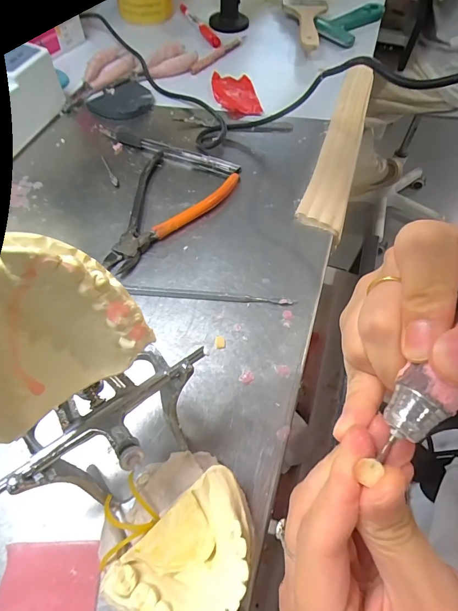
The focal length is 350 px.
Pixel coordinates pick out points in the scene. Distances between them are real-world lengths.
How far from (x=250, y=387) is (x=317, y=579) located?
125 mm

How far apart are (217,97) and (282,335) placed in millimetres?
320

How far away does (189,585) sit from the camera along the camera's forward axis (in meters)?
0.161

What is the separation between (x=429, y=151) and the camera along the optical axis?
1.302 m

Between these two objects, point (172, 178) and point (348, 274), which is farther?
point (348, 274)

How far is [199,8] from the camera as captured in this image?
0.515 metres

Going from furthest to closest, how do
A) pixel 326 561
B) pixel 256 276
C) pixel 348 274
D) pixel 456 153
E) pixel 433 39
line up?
pixel 456 153 → pixel 433 39 → pixel 348 274 → pixel 256 276 → pixel 326 561

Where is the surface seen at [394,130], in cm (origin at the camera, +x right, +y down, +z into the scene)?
(51.7, -54.4, 109.2)

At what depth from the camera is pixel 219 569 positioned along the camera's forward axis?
162mm

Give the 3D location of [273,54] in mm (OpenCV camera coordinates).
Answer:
(61, -344, 480)

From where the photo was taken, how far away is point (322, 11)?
1.670 ft

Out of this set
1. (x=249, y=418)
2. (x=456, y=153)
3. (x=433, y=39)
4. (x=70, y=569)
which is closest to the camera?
(x=70, y=569)

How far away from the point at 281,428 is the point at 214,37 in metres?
0.514

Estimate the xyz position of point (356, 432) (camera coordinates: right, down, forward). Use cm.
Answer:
(4.6, 4.6, 12.6)

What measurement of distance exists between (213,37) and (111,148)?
25.6 cm

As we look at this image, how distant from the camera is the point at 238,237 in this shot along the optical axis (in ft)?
1.013

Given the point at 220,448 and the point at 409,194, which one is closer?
the point at 220,448

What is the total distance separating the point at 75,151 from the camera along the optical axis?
1.183 ft

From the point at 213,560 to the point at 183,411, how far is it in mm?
82

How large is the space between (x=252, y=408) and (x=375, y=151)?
1195 millimetres

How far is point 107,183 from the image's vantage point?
1.099ft

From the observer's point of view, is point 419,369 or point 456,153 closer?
point 419,369

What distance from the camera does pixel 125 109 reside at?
389 mm
